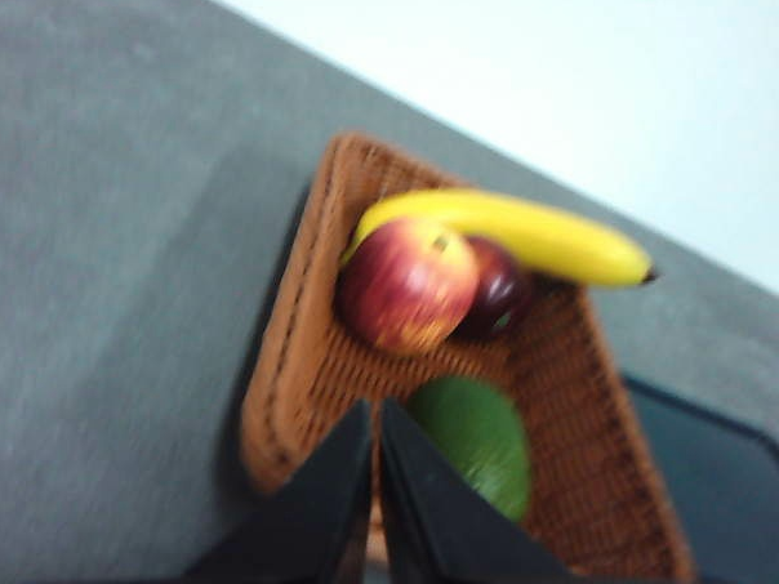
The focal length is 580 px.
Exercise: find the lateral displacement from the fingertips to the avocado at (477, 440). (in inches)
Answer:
Right by 1.6in.
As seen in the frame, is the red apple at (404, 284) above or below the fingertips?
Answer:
Above.
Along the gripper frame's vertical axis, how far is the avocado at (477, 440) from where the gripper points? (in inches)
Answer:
Down by 3.0in.
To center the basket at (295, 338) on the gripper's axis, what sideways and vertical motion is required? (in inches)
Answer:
Left by 1.3in and down by 1.3in.
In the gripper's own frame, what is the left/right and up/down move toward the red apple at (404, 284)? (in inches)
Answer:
Right by 0.5in and down by 1.4in.
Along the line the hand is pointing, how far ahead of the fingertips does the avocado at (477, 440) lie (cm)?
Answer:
About 9.6cm.
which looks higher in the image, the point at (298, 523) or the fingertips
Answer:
The fingertips.
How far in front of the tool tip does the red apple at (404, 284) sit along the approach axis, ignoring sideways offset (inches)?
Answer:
About 6.6in.
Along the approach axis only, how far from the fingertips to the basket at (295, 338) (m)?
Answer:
About 0.101m.
